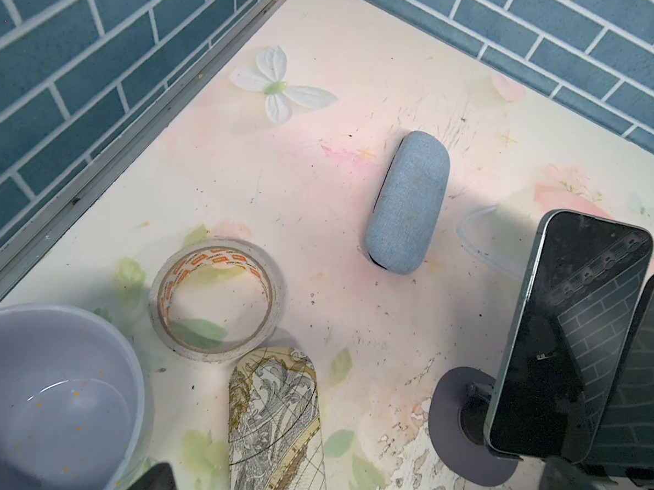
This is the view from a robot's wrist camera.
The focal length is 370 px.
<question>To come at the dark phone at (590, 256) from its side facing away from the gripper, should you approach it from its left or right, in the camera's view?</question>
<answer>Right</answer>
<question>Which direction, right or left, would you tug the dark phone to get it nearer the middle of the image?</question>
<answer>Left</answer>
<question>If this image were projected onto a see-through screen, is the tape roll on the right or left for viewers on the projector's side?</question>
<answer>Left</answer>
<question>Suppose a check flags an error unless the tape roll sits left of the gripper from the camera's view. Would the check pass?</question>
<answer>Yes</answer>
